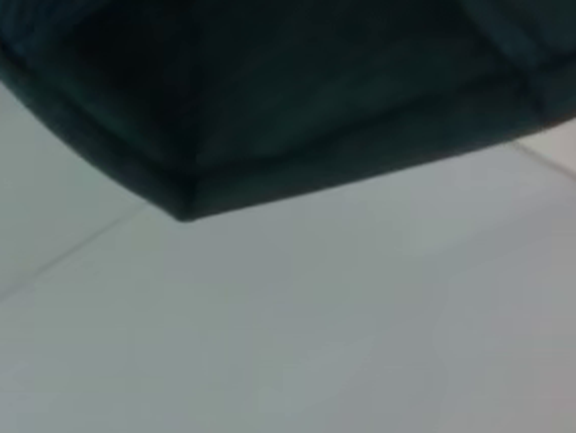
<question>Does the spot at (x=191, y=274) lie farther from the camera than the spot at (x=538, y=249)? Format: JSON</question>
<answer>{"estimate": true}</answer>
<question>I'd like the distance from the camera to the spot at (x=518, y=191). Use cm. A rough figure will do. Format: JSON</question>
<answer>{"estimate_cm": 55}</answer>
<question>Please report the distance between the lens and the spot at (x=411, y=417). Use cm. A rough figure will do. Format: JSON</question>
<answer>{"estimate_cm": 46}</answer>
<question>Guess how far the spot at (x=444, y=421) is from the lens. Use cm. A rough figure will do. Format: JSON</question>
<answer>{"estimate_cm": 45}</answer>
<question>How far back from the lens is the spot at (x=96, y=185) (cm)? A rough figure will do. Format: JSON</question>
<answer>{"estimate_cm": 72}</answer>
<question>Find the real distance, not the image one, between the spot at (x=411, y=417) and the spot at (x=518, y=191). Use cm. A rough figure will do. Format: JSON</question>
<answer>{"estimate_cm": 14}</answer>
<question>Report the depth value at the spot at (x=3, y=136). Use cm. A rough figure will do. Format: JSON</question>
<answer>{"estimate_cm": 84}</answer>
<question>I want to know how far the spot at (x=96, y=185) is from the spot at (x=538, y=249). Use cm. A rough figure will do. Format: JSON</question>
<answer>{"estimate_cm": 30}</answer>
